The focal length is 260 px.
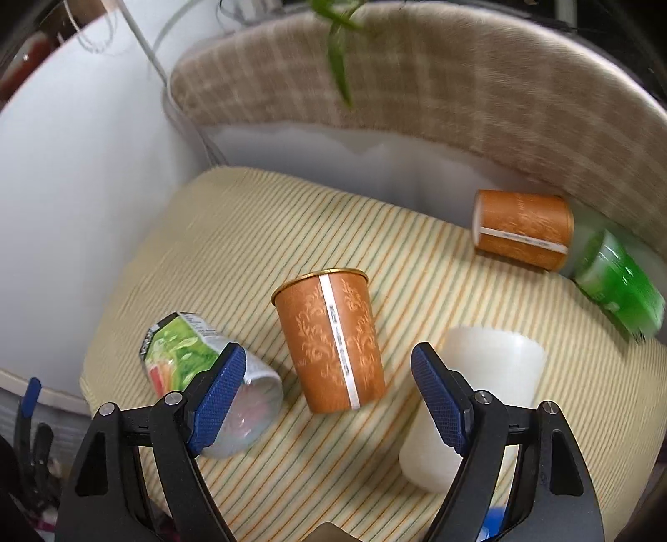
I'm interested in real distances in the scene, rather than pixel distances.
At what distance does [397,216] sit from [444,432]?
20.9 cm

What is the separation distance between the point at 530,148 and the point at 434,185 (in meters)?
0.12

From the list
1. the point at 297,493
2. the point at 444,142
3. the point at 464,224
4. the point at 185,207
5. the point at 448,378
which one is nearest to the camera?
the point at 448,378

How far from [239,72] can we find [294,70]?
0.280 ft

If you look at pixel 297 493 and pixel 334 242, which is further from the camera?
pixel 334 242

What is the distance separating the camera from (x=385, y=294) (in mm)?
212

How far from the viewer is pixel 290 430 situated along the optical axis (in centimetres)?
17.7

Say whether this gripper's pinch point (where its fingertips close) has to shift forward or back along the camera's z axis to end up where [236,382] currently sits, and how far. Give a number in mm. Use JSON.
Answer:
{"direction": "back", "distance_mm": 28}

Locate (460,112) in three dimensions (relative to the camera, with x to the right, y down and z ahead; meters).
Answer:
(0.107, -0.134, 0.157)

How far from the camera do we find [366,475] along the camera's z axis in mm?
148

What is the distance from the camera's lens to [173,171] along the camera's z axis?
15.24 inches

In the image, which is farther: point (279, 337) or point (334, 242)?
point (334, 242)

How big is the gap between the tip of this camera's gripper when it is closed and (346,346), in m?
0.02

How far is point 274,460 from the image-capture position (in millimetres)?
167

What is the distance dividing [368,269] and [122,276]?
0.38 m

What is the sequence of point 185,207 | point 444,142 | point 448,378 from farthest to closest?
point 185,207
point 444,142
point 448,378

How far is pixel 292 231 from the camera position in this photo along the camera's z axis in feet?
0.88

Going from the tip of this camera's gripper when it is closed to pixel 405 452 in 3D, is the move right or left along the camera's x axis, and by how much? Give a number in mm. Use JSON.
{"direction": "right", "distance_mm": 45}

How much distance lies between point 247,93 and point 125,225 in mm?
311

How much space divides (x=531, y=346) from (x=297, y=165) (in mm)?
347

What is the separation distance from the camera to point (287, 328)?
15.9 centimetres

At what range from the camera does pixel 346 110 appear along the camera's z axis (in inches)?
8.62

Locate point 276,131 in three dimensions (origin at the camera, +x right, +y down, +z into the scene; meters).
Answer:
(-0.071, -0.196, 0.300)

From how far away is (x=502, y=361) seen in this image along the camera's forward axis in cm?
10.5

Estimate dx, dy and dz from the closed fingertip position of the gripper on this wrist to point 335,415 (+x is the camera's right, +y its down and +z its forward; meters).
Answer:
(0.004, 0.070, 0.047)

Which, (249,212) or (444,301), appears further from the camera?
(249,212)

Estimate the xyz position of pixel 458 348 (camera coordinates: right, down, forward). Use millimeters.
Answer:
(73, 40, 127)
